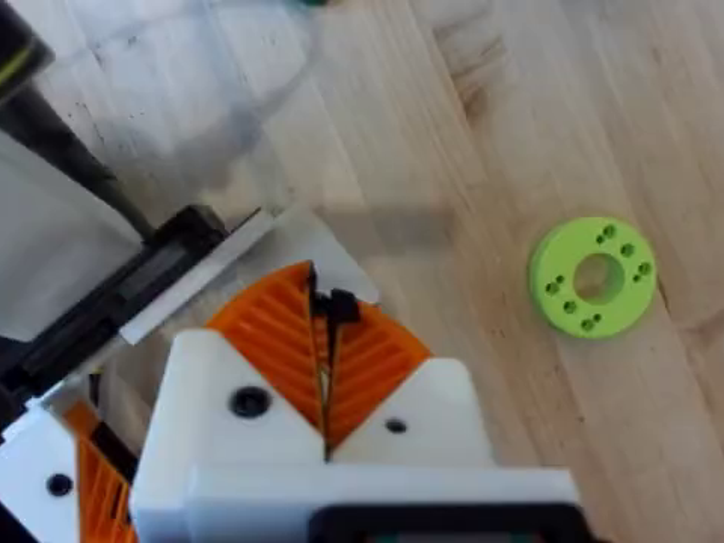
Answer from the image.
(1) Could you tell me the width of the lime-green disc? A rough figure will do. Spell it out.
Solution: nine centimetres
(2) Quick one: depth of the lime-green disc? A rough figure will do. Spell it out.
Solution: forty centimetres
